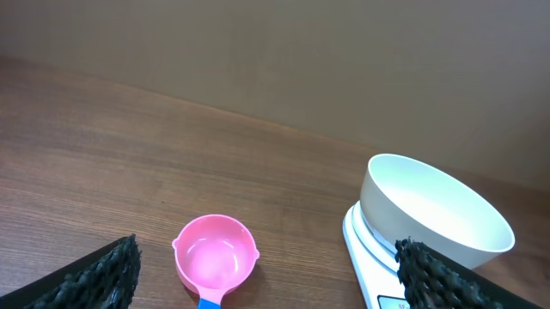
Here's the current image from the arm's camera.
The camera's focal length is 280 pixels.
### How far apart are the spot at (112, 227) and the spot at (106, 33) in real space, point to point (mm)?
~425mm

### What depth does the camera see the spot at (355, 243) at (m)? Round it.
~0.33m

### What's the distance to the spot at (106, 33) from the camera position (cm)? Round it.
~53cm

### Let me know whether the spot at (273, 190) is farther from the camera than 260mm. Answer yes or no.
yes

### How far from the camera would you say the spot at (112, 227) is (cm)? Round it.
~28cm

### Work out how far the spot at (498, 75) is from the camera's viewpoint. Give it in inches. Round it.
~23in

